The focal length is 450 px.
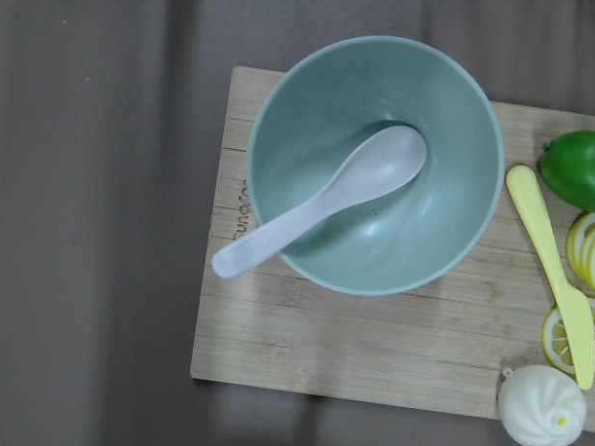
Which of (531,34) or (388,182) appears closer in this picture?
(388,182)

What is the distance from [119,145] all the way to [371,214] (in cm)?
20.3

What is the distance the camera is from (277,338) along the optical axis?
34.0cm

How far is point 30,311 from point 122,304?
7.2cm

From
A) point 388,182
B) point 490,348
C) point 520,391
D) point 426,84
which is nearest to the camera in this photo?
point 426,84

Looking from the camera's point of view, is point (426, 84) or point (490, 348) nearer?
point (426, 84)

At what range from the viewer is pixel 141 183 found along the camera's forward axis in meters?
0.349

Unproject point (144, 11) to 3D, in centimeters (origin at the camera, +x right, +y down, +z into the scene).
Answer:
(-11.9, -16.6, 35.0)

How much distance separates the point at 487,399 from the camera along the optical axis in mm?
341

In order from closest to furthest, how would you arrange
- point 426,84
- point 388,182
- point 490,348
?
1. point 426,84
2. point 388,182
3. point 490,348

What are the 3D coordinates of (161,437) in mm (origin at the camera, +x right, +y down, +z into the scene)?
(-105, 166, 348)

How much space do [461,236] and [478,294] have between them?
0.110 meters

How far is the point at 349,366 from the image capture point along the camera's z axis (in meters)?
0.340

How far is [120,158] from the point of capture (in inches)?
13.74

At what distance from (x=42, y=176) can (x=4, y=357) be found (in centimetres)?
14.4

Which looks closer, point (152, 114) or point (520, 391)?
point (520, 391)

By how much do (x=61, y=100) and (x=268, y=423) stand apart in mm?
297

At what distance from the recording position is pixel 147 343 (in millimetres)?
348

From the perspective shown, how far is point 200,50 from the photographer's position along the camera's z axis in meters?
0.350

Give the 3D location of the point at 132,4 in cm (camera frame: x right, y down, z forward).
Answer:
(-12.9, -17.1, 35.0)

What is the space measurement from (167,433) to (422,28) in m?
0.371

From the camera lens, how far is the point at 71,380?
34.8cm

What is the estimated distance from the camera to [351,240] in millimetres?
283
